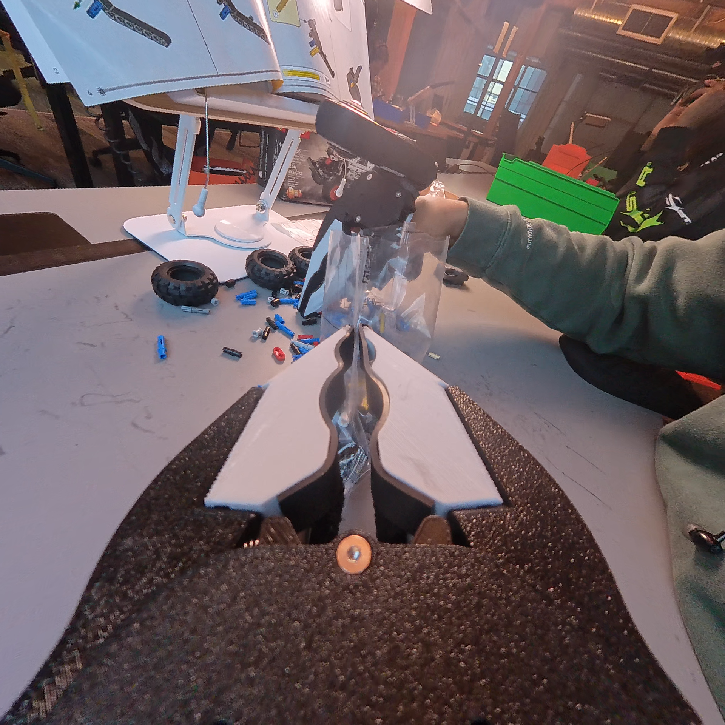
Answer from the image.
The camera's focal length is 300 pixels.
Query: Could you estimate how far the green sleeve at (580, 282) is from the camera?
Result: About 35.2 centimeters from the camera.
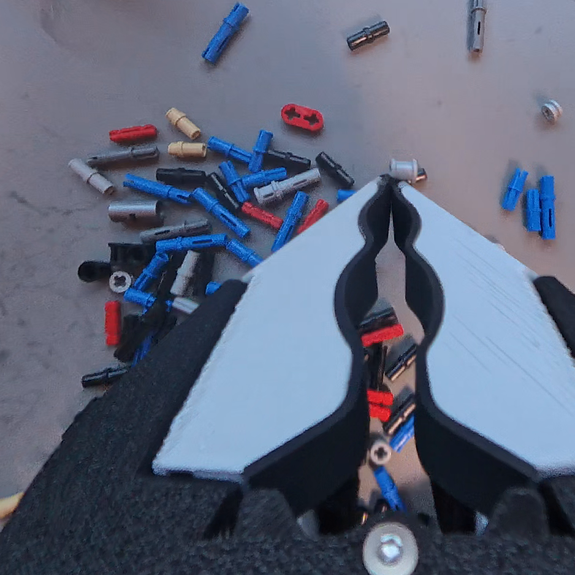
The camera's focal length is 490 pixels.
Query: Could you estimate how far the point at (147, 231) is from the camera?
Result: About 18.9 centimeters from the camera.
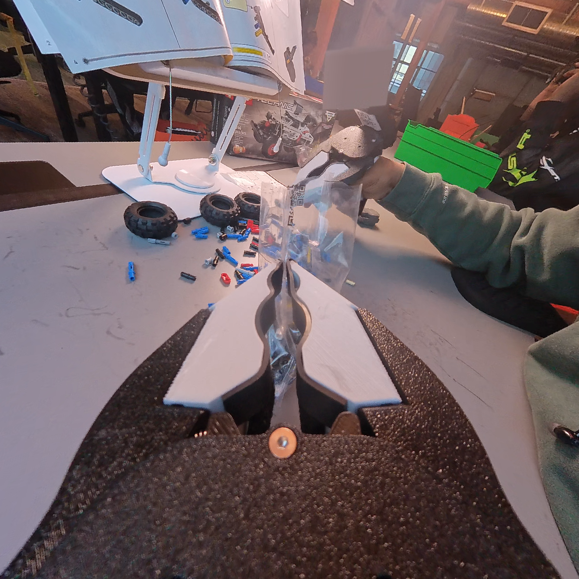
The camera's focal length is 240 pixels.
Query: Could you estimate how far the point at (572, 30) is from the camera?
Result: About 394.7 centimeters from the camera.
